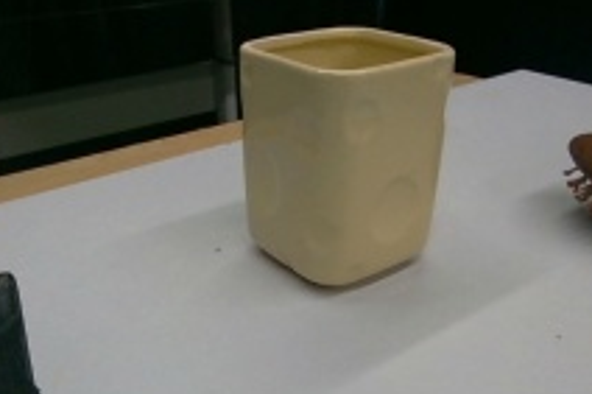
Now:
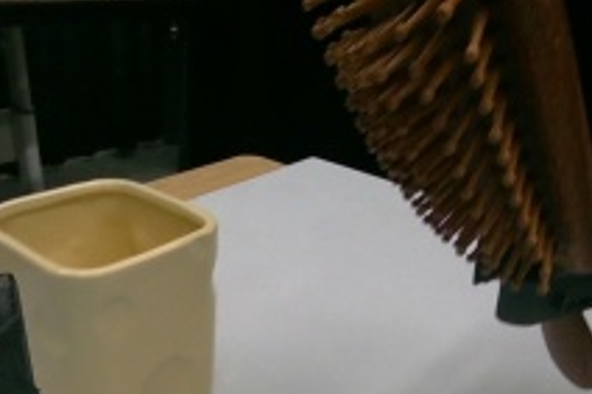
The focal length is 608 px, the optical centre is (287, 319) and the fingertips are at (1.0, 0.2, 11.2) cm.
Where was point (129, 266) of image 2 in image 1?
[380, 72]
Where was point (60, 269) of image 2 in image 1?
[319, 70]
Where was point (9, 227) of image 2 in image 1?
[272, 52]
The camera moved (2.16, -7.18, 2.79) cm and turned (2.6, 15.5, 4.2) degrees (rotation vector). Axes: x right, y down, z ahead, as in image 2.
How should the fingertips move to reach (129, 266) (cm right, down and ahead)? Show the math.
In image 1: (380, 72)
Lens distortion: small
Without the rotation = (380, 72) rotated by (-2.6, -15.5, -4.2) degrees = (197, 104)
Shift in y = 104 - 266 = -162 px
Pixels from centre = 104 - 319 = -215 px
Depth = (focal length * move down - pixels from centre * move ahead) / shift = (608 * (-7.18) - (-215) * 2.79) / (-162) = (-4365.44 - (-599.85)) / (-162) = -3765.59 / (-162) = 23.2 cm
Right of the camera = (x - centre x) * depth / focal length = (129 - 287) * 23.2 / 608 = -6.0 cm
Down from the camera = (y - centre y) * depth / focal length = (266 - 319) * 23.2 / 608 = -2.0 cm
From the fingertips = (right, down, depth) - fingertips = (-6.0, -2.0, 23.2) - (1.0, 0.2, 11.2) = (-7.0, -2.2, 12.0) cm
Would the fingertips close on that exact spot? no
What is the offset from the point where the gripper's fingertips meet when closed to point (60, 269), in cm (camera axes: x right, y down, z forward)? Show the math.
In image 1: (319, 70)
Lens distortion: small
Without the rotation = (319, 70) rotated by (-2.6, -15.5, -4.2) degrees = (136, 100)
Shift in y = 100 - 269 = -169 px
Pixels from centre = 100 - 319 = -219 px
Depth = (focal length * move down - pixels from centre * move ahead) / shift = (608 * (-7.18) - (-219) * 2.79) / (-169) = (-4365.44 - (-611.01)) / (-169) = -3754.43 / (-169) = 22.2 cm
Right of the camera = (x - centre x) * depth / focal length = (60 - 287) * 22.2 / 608 = -8.3 cm
Down from the camera = (y - centre y) * depth / focal length = (269 - 319) * 22.2 / 608 = -1.8 cm
From the fingertips = (right, down, depth) - fingertips = (-8.3, -1.8, 22.2) - (1.0, 0.2, 11.2) = (-9.3, -2.0, 11.0) cm
Would the fingertips close on that exact spot? no
